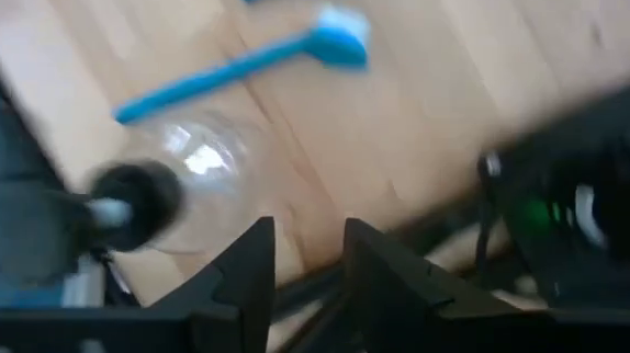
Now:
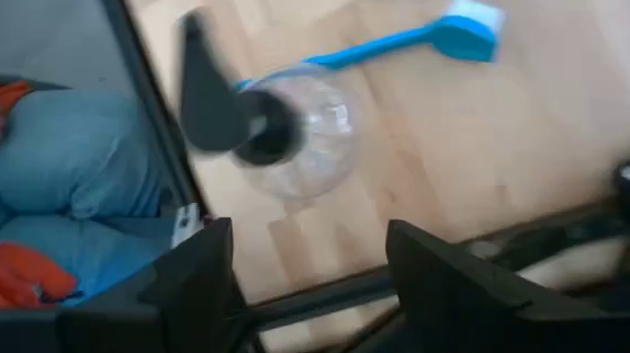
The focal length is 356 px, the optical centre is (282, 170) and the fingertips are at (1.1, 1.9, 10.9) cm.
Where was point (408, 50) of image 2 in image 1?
[287, 61]
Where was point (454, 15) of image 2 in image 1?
[325, 27]
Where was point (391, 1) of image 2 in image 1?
[264, 9]
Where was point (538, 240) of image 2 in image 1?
[426, 231]
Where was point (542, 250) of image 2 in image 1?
[431, 240]
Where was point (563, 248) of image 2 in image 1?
[447, 235]
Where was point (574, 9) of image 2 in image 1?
[429, 11]
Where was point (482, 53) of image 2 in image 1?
[355, 61]
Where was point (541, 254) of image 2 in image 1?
[430, 244]
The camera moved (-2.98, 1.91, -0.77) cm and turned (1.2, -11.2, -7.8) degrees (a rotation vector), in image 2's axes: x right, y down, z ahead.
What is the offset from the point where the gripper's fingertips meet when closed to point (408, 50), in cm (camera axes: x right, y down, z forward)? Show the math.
In image 1: (287, 61)
Lens distortion: small
With the camera's turn undone = (287, 61) rotated by (-1.2, 11.2, 7.8) degrees = (372, 73)
Disparity in x = 372 - 408 = -36 px
Pixels from centre = 372 - 282 = 90 px
Depth = (focal length · move right - pixels from centre · move ahead) / disparity = (356 · (-2.98) - 90 · (-0.77)) / (-36) = (-1060.88 - (-69.3)) / (-36) = -991.58 / (-36) = 27.5 cm
Right of the camera ≈ 9.9 cm
Down from the camera ≈ -9.3 cm
Offset = (right, down, depth) - fingertips = (9.9, -9.3, 27.5) - (1.1, 1.9, 10.9) = (8.8, -11.2, 16.6) cm
If I closed now, would that point be between the fingertips? no
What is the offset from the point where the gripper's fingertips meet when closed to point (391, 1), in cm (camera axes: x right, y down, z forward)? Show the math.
In image 1: (264, 9)
Lens distortion: small
With the camera's turn undone = (264, 9) rotated by (-1.2, 11.2, 7.8) degrees = (355, 19)
Disparity in x = 355 - 391 = -36 px
Pixels from centre = 355 - 282 = 73 px
Depth = (focal length · move right - pixels from centre · move ahead) / disparity = (356 · (-2.98) - 73 · (-0.77)) / (-36) = (-1060.88 - (-56.21)) / (-36) = -1004.67 / (-36) = 27.9 cm
Right of the camera = (x - centre x) · depth / focal length = (391 - 282) · 27.9 / 356 = 8.5 cm
Down from the camera = (y - centre y) · depth / focal length = (1 - 170) · 27.9 / 356 = -13.2 cm
Offset = (right, down, depth) - fingertips = (8.5, -13.2, 27.9) - (1.1, 1.9, 10.9) = (7.4, -15.1, 17.0) cm
If I closed now, would that point be between the fingertips? no
